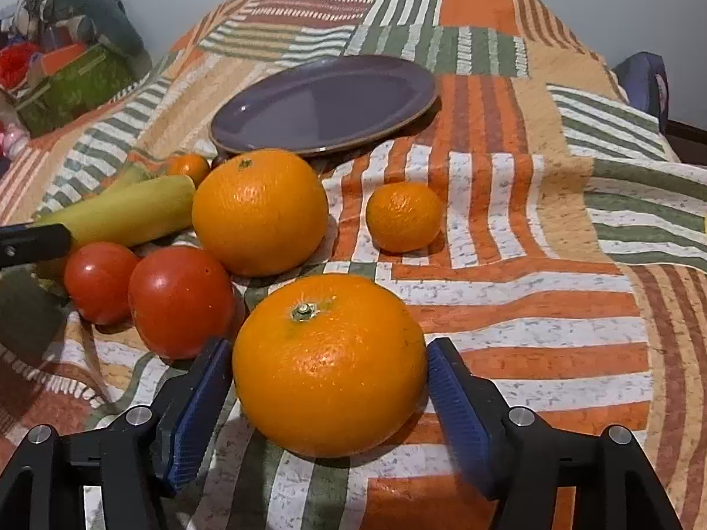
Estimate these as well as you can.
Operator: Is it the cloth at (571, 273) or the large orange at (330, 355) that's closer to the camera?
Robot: The large orange
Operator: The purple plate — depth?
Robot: 0.282 m
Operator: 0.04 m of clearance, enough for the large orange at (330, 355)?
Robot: No
